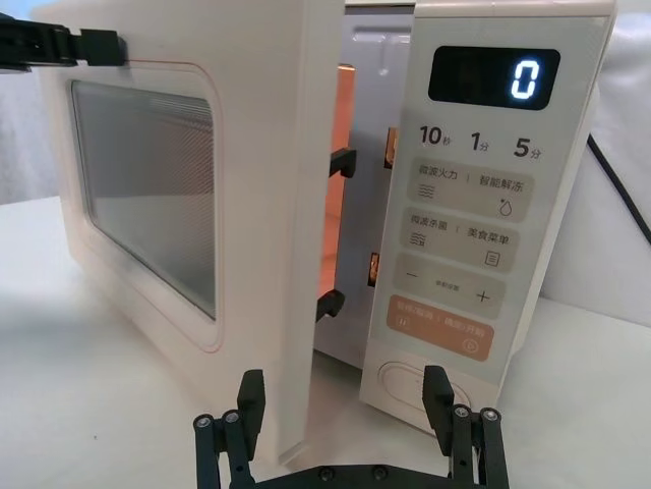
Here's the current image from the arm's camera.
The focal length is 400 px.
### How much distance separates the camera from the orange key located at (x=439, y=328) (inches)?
9.0 in

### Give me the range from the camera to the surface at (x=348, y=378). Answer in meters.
0.317 m

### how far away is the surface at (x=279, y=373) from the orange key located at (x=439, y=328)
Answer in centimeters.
9.6 cm

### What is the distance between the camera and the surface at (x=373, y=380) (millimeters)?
264 mm

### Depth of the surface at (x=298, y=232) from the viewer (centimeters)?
16.4 cm

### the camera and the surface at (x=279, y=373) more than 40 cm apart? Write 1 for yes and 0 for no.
0

